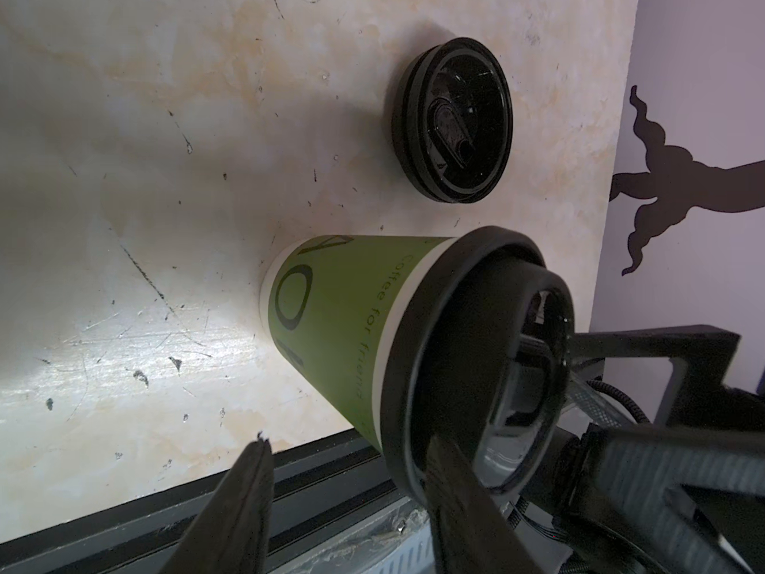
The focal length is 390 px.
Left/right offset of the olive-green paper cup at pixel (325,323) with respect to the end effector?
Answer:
7 mm to the left
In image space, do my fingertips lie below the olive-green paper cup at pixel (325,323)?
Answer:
yes
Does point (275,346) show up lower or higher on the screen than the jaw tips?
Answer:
higher
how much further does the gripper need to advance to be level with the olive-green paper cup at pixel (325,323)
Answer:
53 mm
